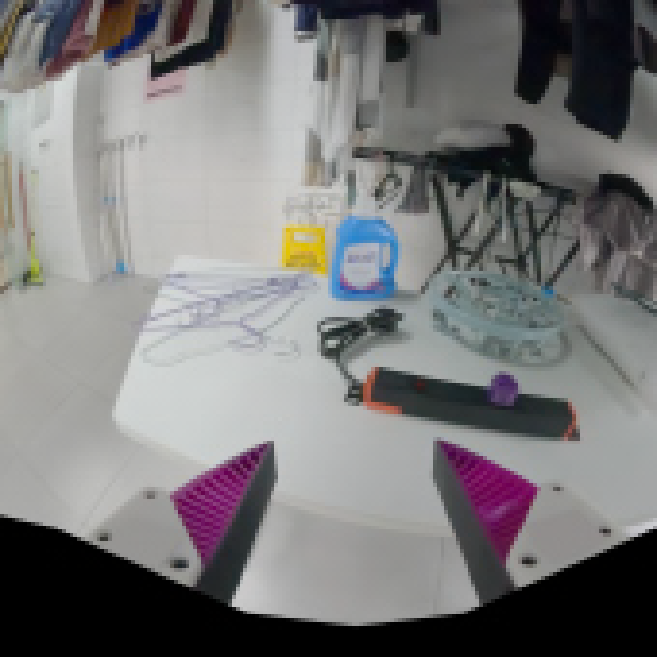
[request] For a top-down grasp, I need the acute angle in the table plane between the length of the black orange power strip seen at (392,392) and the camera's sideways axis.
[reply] 17°
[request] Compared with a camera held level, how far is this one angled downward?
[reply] 31°
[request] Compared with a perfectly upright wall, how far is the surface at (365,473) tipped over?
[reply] 90°
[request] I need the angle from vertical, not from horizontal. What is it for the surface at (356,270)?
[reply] 0°
